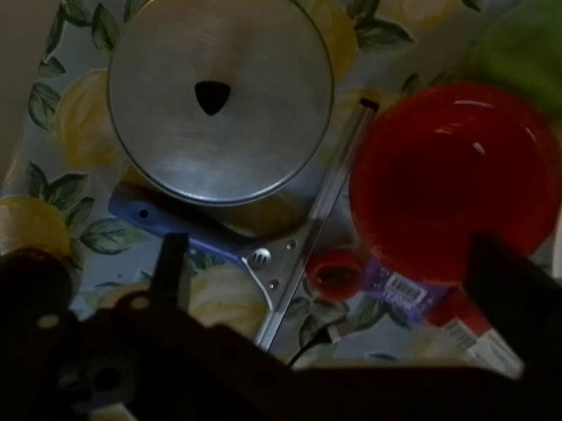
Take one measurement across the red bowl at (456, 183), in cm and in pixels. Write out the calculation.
Real size ≈ 14.7 cm
Opposite edges: (354, 224), (554, 138)
Size in pixels = √((554 - 354)² + (224 - 138)²) = 218 px
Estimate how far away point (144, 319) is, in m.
0.110
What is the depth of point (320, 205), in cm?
42.4
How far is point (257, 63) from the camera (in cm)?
31.2
